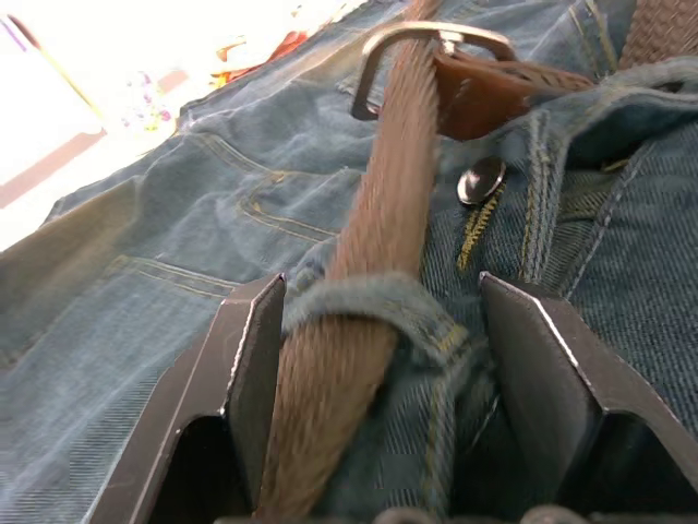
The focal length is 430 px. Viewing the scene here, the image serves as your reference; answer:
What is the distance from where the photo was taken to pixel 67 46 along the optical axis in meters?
0.38

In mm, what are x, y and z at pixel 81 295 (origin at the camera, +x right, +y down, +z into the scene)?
(-145, 19, 232)

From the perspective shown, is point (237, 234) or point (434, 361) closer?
point (434, 361)

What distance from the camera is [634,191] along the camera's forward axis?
11.0 centimetres

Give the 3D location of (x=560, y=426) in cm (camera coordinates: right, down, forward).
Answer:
(3.2, 2.5, 6.5)

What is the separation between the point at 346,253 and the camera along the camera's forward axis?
0.355ft

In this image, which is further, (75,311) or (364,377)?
(75,311)

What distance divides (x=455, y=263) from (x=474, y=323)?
0.67 inches

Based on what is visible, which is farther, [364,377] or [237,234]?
[237,234]

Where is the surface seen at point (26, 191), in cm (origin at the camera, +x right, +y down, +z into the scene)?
(-43.9, -9.4, 58.0)

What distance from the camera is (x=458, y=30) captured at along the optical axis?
129 mm

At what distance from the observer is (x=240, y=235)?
198mm

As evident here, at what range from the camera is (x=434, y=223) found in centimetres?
12.1

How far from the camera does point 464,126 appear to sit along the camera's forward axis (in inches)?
5.25

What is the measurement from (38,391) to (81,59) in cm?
33.4

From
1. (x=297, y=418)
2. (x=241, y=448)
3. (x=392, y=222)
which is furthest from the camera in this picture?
(x=392, y=222)

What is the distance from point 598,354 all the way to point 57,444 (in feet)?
0.55

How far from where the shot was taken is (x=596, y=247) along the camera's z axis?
10.8 cm

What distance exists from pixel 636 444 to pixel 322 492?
0.05 m

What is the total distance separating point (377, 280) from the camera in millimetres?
97

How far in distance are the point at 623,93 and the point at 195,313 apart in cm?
15.9

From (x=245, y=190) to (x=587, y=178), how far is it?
0.567 feet

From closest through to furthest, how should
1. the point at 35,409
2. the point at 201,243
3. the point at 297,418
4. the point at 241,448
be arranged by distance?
1. the point at 241,448
2. the point at 297,418
3. the point at 35,409
4. the point at 201,243
